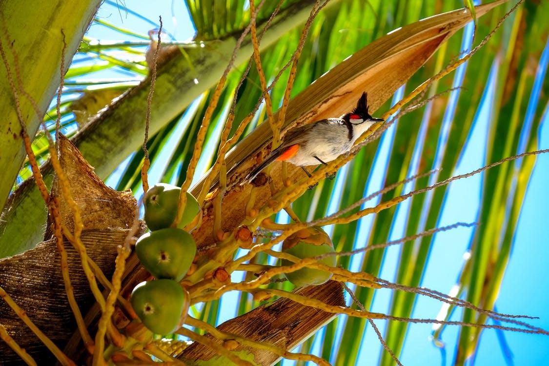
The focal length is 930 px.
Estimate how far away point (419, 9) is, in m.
1.741
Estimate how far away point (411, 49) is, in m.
1.338
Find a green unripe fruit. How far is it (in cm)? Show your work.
Location: (308, 250)
Edges: (308, 285), (310, 227)
Apparent span = √((310 - 308)² + (285 - 227)²) = 58 px
Actual span ≈ 7.4 cm
Depth = focal length · actual span / apparent span = 930 · 7.4 / 58 = 118.7 cm
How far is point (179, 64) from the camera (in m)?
1.660
